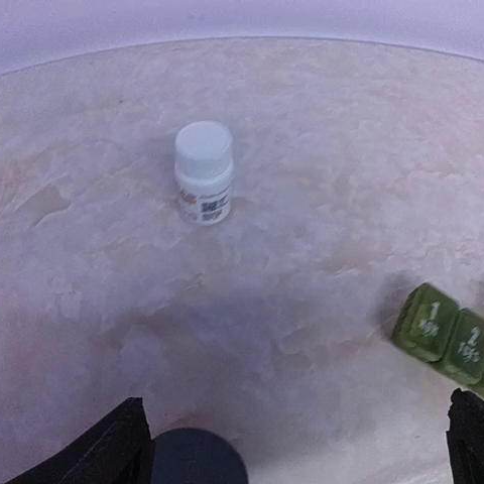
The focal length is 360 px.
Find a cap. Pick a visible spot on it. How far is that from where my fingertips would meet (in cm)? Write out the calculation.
Where the fingertips would meet: pixel (299, 418), depth ≈ 9.4 cm
Cap: pixel (203, 143), depth ≈ 17.1 cm
Ahead = object depth - fingertip depth = 17.1 - 9.4 = 7.7 cm
Right of the fingertips ≈ -4.7 cm
Down from the fingertips ≈ -10.0 cm
Straight-line distance = sqrt(ahead^2 + right^2 + down^2) = sqrt(7.7^2 + (-4.7)^2 + (-10.0)^2) = 13.5 cm
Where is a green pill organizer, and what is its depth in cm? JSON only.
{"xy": [471, 350], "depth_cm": 17.8}
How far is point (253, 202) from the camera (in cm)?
23.0
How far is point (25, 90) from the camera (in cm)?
24.9
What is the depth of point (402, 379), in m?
0.188
